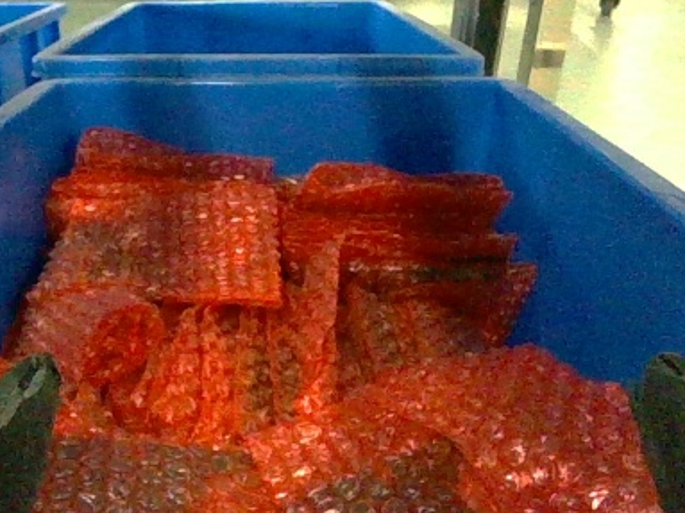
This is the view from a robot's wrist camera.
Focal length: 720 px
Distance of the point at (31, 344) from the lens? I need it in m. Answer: Estimated at 0.353 m.
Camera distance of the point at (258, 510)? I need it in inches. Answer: 9.9 in.
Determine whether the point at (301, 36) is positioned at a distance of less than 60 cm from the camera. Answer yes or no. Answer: no
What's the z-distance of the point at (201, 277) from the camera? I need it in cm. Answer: I'd estimate 38.0 cm.
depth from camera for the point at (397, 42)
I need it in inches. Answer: 31.5 in or so.
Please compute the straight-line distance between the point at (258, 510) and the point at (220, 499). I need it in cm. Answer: It comes to 1.3 cm.
